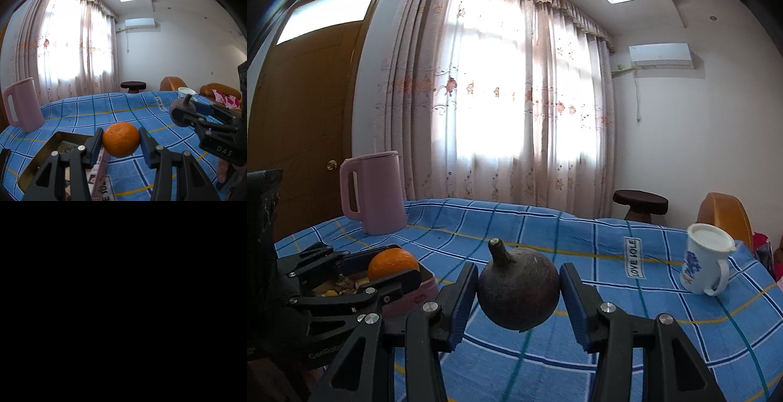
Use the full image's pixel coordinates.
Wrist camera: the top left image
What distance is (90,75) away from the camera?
1.48 metres

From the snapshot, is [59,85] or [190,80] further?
[190,80]

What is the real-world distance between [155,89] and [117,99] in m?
2.23

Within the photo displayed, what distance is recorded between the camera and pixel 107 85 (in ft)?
6.93

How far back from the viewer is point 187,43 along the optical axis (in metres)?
1.65

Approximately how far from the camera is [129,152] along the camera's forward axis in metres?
0.09

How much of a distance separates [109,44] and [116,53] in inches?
13.93

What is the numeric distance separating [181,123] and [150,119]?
223 millimetres

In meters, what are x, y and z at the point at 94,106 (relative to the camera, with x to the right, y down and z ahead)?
(-0.116, 0.005, 0.402)

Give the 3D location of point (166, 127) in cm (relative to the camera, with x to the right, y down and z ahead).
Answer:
(15.0, 7.3, 28.1)

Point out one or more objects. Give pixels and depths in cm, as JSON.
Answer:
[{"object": "brass-coloured rectangular tray", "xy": [51, 139], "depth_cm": 17.8}, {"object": "round orange fruit", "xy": [120, 139], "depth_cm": 9.2}]

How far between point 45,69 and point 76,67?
524mm

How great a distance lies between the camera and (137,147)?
0.10 meters

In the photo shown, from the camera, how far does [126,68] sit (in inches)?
96.75

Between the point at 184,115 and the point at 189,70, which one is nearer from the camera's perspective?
the point at 184,115

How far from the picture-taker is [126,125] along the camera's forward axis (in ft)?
0.35

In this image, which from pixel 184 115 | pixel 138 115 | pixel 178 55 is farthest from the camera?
pixel 178 55

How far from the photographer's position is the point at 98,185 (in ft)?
0.34
